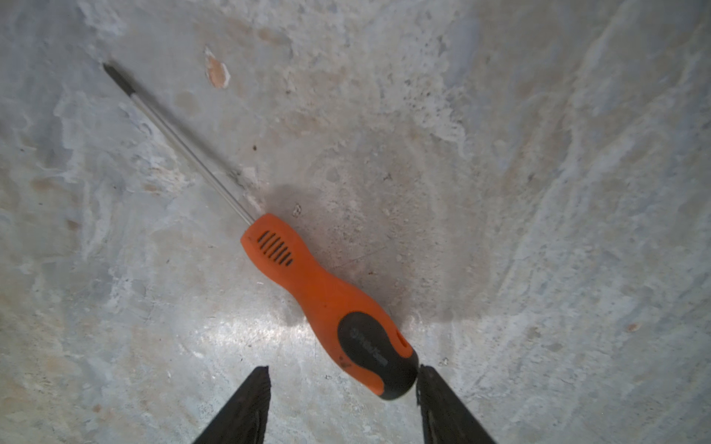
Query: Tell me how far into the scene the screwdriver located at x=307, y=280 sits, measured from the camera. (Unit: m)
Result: It's about 0.097m away.
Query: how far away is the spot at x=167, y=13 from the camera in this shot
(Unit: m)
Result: About 0.088m.
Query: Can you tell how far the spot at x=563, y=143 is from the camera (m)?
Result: The camera is 0.095m from the spot at x=563, y=143.
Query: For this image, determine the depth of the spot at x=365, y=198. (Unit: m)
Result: 0.102m or so.
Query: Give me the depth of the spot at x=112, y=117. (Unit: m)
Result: It's about 0.098m away.
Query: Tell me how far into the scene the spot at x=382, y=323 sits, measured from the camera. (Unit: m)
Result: 0.098m.
